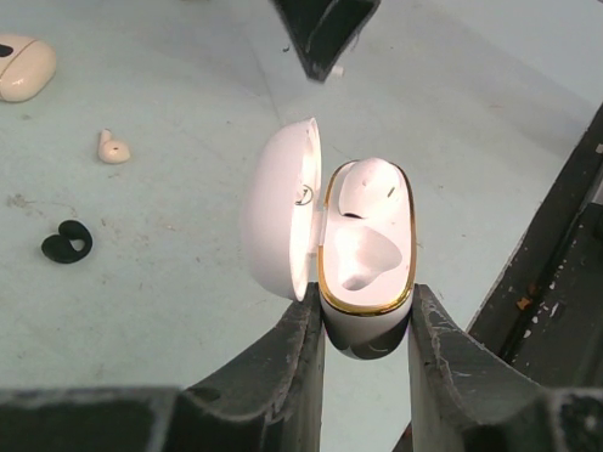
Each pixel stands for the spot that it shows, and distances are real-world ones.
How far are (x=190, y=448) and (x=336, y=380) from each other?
0.264m

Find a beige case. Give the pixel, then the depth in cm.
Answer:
(10, 67), 37.7 cm

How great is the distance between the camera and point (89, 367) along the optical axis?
0.290 meters

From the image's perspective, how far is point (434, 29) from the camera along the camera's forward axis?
1.655 ft

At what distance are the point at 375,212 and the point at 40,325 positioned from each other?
0.240 metres

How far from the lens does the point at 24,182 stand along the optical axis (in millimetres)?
352

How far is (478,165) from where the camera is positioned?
407 millimetres

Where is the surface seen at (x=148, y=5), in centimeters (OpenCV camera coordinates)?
(-12.7, -18.7, 46.8)

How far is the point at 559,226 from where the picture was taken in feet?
1.268

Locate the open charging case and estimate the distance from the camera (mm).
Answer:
[361,249], 124 mm

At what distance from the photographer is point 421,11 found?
520 mm

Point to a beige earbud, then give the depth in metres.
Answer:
[112, 150], 0.364 metres

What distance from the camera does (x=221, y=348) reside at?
30.2cm

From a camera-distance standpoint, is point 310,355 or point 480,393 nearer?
point 480,393

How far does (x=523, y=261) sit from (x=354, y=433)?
0.179 metres

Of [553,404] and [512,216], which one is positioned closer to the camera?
[553,404]

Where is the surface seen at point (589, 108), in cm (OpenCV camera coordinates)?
(27.7, -11.4, 46.8)

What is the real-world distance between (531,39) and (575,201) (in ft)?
0.695

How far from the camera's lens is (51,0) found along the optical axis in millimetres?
456

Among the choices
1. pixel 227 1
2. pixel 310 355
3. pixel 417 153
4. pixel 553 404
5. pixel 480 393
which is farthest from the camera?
pixel 227 1
